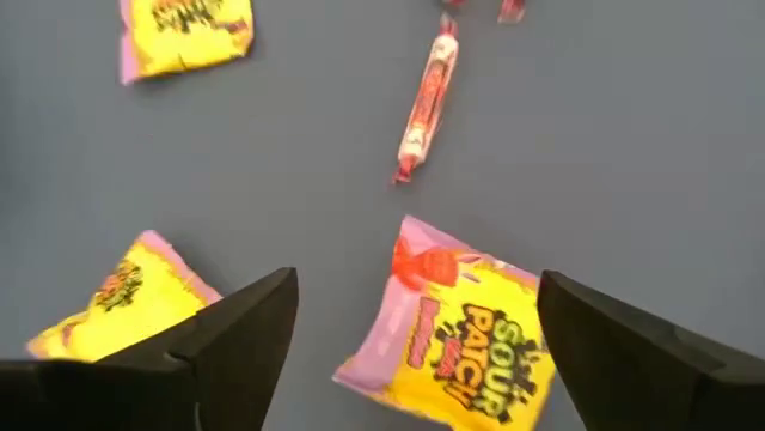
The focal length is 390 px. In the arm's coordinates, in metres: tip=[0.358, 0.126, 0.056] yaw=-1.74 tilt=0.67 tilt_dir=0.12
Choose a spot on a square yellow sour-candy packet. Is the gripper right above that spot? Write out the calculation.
Square yellow sour-candy packet: at (460, 329)
Spot straight below the gripper: (434, 293)
Error right in the picture ≈ 0.008 m
Error up in the picture ≈ -0.014 m
Picture right, in the arm's axes = (cos(yaw), sin(yaw)) = (cos(-1.74), sin(-1.74)) = (-0.168, -0.986)
Picture up, in the arm's axes = (-sin(yaw), cos(yaw)) = (0.986, -0.168)
Move = error right × picture right + error up × picture up = 0.008 × (-0.168, -0.986) + (-0.014) × (0.986, -0.168) = (-0.015, -0.006) m
Target = tip + move = (0.358, 0.126) + (-0.015, -0.006) = (0.343, 0.120) m
Distance to move = √((-0.015)² + (-0.006)²) = 0.016 m
Lined up (within 0.02 m)? 0.016 < 0.02, so yes
